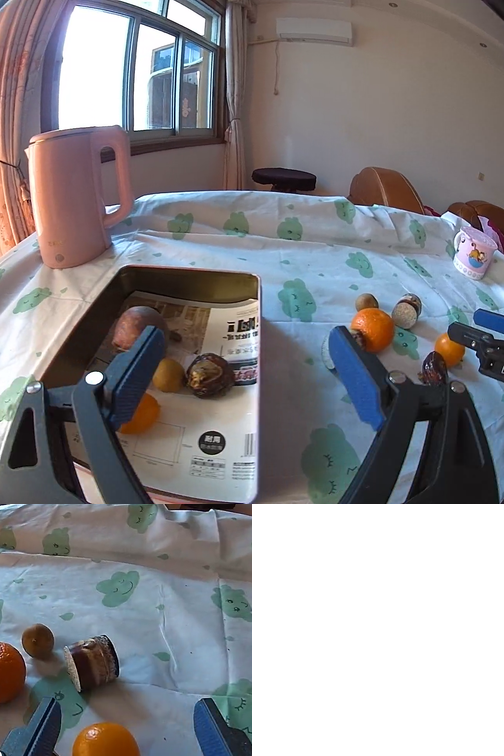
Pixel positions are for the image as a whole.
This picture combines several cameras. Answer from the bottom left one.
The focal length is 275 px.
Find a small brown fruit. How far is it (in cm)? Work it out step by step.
Position in the image: (38, 639)
Edge pixels: (33, 658), (41, 624)
Apparent size = sqrt((41 - 33)^2 + (658 - 624)^2) = 35 px
Real size: about 2.8 cm
Distance from the camera = focal length * real size / apparent size = 275 * 2.8 / 35 = 22.0 cm
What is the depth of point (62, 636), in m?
0.236
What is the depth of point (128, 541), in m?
0.346
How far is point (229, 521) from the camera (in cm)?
33.6
